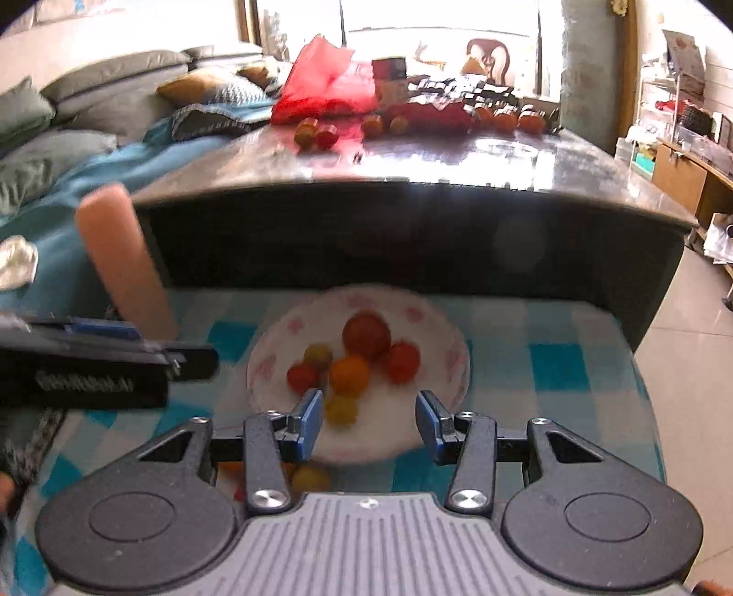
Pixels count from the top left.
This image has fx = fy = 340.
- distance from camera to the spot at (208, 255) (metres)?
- 0.369 metres
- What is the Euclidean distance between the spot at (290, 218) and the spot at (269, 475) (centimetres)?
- 28.4 centimetres
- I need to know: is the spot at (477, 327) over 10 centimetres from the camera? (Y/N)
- Y
